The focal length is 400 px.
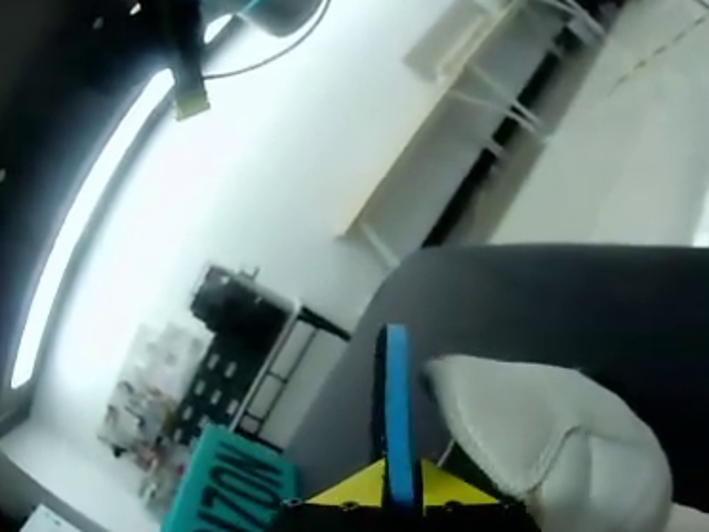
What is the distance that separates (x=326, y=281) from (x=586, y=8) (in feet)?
11.069

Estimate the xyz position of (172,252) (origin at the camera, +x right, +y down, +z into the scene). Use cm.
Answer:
(-136.8, -12.6, 281.0)

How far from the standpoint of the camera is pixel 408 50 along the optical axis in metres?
2.993

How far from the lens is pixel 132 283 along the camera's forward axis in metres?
2.786

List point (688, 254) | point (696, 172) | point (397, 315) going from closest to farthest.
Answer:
1. point (688, 254)
2. point (397, 315)
3. point (696, 172)

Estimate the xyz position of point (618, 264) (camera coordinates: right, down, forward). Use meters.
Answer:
(0.171, -0.005, 0.223)

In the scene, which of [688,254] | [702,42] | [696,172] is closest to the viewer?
[688,254]

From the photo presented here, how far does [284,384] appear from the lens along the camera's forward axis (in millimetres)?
2924

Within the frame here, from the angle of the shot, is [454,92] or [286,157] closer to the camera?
[454,92]

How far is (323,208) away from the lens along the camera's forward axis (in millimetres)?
2920

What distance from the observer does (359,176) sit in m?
2.950

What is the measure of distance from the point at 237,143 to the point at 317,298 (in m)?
1.315

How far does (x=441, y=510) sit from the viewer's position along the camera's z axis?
0.074 m

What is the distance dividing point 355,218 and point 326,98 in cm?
114.4

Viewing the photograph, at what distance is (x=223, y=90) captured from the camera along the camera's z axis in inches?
112.50

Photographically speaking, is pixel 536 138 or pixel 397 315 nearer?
pixel 397 315

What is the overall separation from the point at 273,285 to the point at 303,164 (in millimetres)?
900

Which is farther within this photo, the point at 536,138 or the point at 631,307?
the point at 536,138

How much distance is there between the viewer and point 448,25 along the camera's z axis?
302.9cm

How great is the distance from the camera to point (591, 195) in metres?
1.647

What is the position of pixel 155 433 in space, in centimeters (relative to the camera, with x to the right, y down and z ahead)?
(-165.7, 128.8, 277.5)

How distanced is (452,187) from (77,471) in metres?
4.001

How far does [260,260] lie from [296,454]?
2.354 meters
